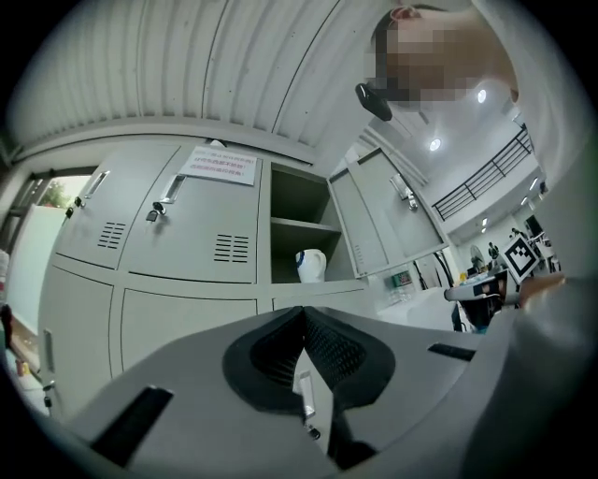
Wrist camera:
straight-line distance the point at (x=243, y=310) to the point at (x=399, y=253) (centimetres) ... 38.1
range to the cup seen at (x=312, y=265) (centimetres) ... 36.5
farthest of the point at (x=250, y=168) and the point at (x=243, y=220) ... point at (x=250, y=168)
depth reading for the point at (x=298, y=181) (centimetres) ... 55.5
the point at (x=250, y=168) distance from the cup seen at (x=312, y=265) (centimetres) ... 34.6
